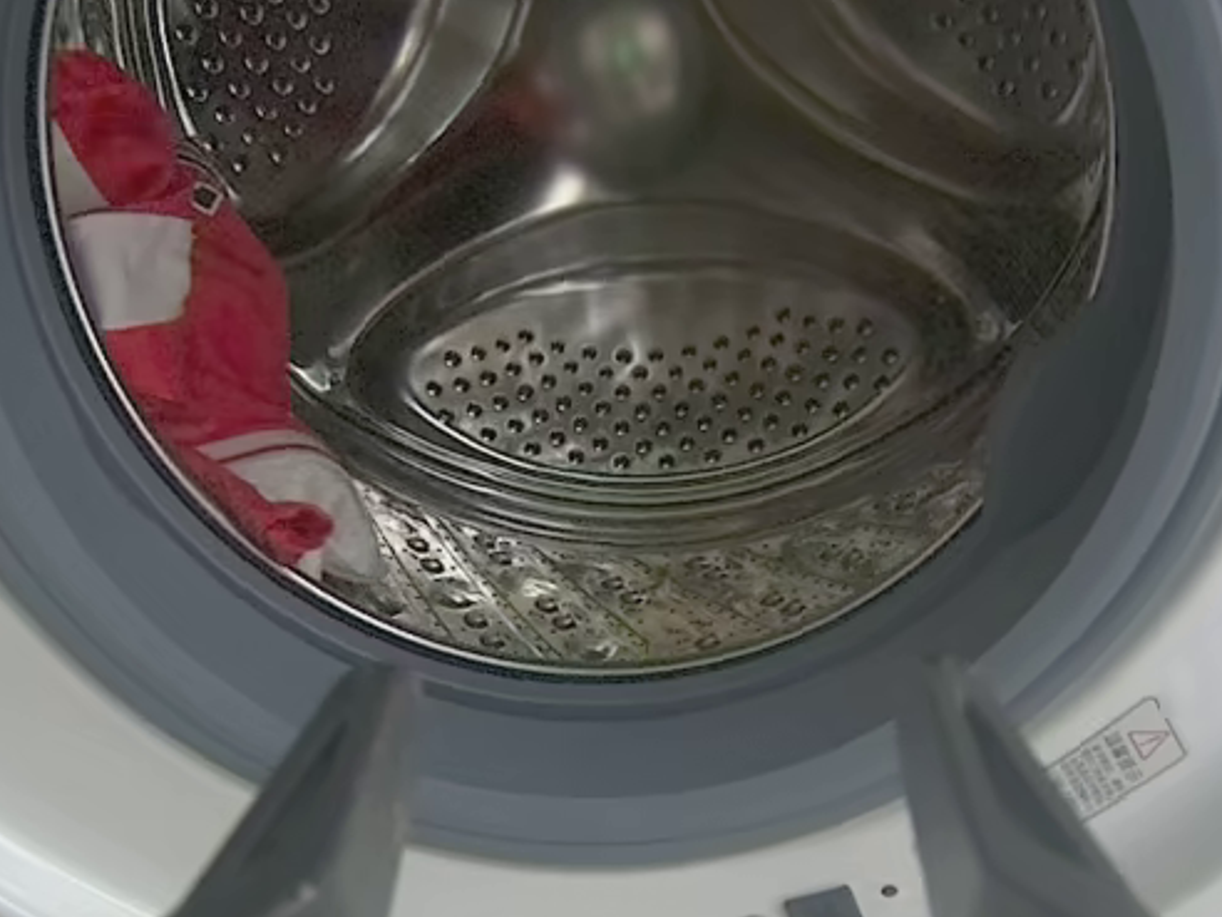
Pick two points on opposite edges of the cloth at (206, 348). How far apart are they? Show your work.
Physical span ≈ 19.9 cm
Endpoints: (84, 49), (298, 571)
Apparent span = sqrt((298 - 84)^2 + (571 - 49)^2) = 564 px
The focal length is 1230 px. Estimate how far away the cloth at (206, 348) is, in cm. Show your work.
Depth = focal length * physical span / apparent span = 1230 * 19.9 / 564 = 43.4 cm
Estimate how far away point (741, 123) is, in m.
0.621
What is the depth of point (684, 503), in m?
0.739
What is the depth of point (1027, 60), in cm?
58.3
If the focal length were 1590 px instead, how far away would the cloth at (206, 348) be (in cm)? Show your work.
Depth = focal length * physical span / apparent span = 1590 * 19.9 / 564 = 56.1 cm
